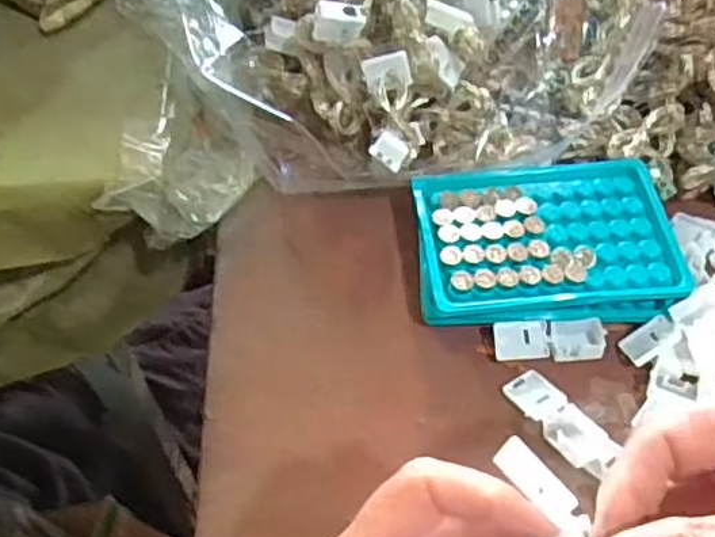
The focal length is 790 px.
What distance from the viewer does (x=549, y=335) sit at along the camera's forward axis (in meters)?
0.399

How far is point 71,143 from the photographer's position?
46.3 centimetres

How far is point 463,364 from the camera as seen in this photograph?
398 mm

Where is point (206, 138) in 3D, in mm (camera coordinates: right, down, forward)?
(-95, -81, 519)

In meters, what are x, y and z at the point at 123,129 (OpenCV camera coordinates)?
(-0.132, -0.078, 0.465)

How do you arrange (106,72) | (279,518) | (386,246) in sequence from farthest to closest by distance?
(106,72), (386,246), (279,518)

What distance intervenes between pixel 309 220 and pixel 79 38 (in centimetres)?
19.5

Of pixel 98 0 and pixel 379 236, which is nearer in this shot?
pixel 379 236

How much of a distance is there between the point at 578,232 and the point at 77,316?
330 millimetres

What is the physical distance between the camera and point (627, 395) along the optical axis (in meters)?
0.381

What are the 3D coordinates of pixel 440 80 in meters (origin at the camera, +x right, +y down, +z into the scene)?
(0.050, -0.110, 0.478)

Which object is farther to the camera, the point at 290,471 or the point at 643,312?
the point at 643,312

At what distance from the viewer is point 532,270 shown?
1.308 ft

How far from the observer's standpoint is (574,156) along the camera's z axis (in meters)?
0.488

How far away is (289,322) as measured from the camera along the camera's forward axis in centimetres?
42.7

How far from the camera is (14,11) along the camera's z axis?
0.558 meters

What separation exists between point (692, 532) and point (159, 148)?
350 millimetres

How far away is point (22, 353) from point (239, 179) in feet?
0.657

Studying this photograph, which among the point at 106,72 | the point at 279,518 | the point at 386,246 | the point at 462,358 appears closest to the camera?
the point at 279,518

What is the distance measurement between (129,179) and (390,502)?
27.1cm

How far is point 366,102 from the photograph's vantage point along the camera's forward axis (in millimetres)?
483

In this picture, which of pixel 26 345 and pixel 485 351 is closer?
pixel 485 351
